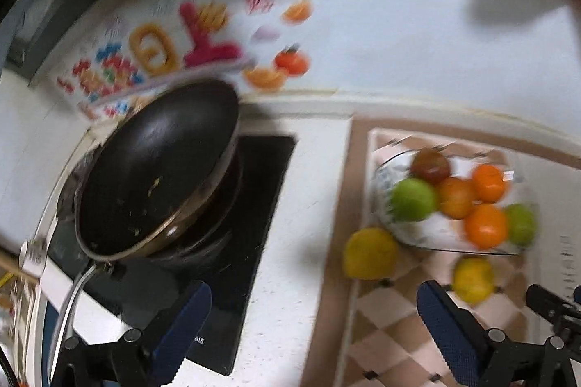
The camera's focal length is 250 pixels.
Given the frying pan at (147, 184) and the fruit plate at (437, 232), the farther one from the lens is the frying pan.
The yellow citrus fruit at (371, 248) is at a depth of 11 in.
The brown fruit at (430, 165) appears at a camera distance of 12 in.
